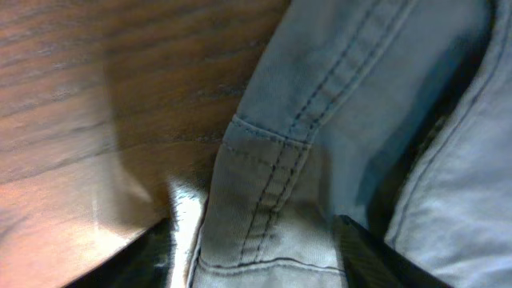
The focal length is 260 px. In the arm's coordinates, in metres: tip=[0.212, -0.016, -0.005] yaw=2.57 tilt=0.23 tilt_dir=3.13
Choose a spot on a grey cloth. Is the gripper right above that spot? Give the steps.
Grey cloth: at (363, 57)
Where the gripper would land: (249, 227)
Gap right in the picture ≈ 0.039 m
Gap up in the picture ≈ 0.063 m
Picture right, in the arm's axes = (cos(yaw), sin(yaw)) = (cos(2.57), sin(2.57)) = (-0.841, 0.541)
Picture up, in the arm's axes = (-sin(yaw), cos(yaw)) = (-0.541, -0.841)
Move = gap right · picture right + gap up · picture up = 0.039 · (-0.841, 0.541) + 0.063 · (-0.541, -0.841) = (-0.067, -0.032) m
New position = tip + move = (0.212, -0.016) + (-0.067, -0.032) = (0.145, -0.048) m
Length of the move = √((-0.067)² + (-0.032)²) = 0.074 m
Lined up (within 0.02 m)? 0.074 ≥ 0.02, so no
